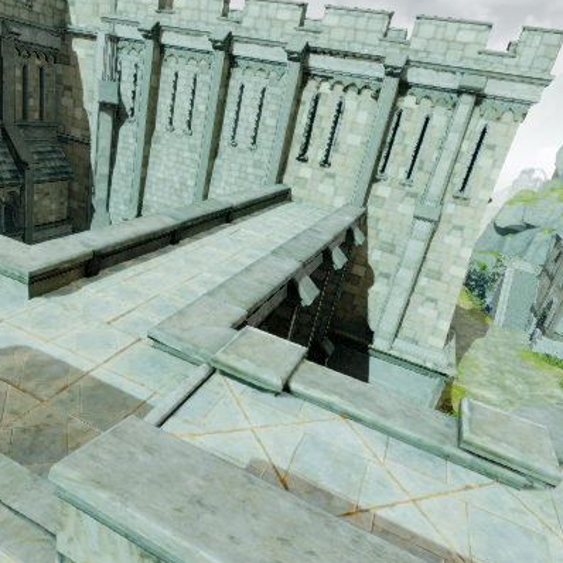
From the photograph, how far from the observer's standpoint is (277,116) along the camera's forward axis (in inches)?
710

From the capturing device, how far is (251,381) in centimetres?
564

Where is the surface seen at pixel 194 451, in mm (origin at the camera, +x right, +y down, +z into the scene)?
(-503, 967, 2519)

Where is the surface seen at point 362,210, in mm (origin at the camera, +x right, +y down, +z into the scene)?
(2957, -2696, 17601)

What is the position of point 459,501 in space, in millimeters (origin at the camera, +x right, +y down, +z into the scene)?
(1769, 2236, 4835)

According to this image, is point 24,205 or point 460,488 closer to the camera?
point 460,488

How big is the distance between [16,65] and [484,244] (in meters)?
47.2

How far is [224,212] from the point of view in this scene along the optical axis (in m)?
13.5

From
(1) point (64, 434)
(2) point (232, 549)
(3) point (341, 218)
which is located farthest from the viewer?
(3) point (341, 218)

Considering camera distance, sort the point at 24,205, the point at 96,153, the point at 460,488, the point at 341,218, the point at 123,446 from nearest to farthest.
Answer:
the point at 123,446
the point at 460,488
the point at 341,218
the point at 24,205
the point at 96,153

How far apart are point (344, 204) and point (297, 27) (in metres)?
6.84

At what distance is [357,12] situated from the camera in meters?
16.5

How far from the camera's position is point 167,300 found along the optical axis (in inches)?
324

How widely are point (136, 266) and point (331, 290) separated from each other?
29.1 ft

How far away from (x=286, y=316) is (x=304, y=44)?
11526 mm

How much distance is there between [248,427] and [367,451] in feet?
4.42

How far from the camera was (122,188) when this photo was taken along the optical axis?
71.2 ft

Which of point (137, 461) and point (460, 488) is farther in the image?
point (460, 488)

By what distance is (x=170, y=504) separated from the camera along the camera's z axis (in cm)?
207

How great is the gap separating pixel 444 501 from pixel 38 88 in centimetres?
2311

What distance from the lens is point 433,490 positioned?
4890 mm

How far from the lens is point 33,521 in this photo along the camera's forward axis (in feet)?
9.02

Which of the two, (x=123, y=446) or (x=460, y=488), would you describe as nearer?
(x=123, y=446)
